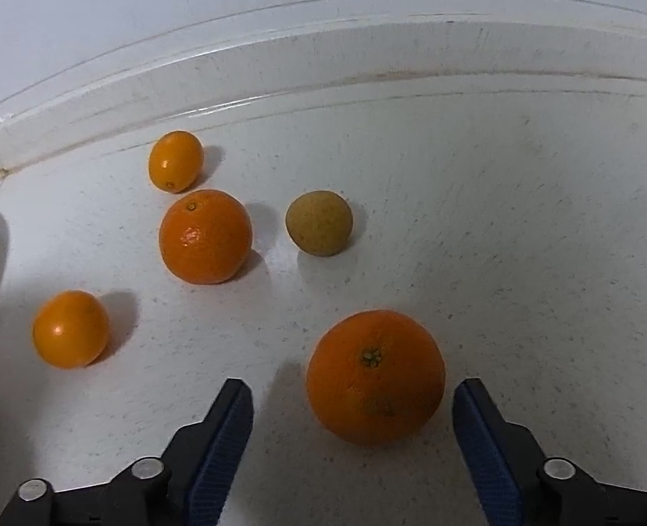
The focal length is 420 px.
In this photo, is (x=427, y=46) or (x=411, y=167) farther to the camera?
(x=427, y=46)

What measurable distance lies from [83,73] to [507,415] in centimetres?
34.4

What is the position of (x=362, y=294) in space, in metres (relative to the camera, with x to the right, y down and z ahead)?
(0.016, 0.012, 0.166)

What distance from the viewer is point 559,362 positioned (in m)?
0.133

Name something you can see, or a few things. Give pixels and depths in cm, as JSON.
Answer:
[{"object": "big orange", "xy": [375, 375], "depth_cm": 10.8}]

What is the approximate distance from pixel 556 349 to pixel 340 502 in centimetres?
9.5

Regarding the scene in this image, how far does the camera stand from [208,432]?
0.090 metres

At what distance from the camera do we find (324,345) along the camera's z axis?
0.401 ft

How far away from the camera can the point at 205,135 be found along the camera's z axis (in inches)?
10.33

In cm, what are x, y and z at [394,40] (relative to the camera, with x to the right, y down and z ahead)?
(4.6, -15.3, 25.6)

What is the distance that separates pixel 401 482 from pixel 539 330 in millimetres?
77

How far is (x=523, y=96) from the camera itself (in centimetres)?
25.2

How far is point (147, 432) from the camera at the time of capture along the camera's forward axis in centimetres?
13.8

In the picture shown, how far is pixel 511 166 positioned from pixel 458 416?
0.151 metres

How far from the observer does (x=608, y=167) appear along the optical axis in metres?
0.198

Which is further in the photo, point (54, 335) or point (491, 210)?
point (491, 210)

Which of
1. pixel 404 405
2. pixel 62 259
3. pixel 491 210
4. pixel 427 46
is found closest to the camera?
pixel 404 405

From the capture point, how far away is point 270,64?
0.871 feet
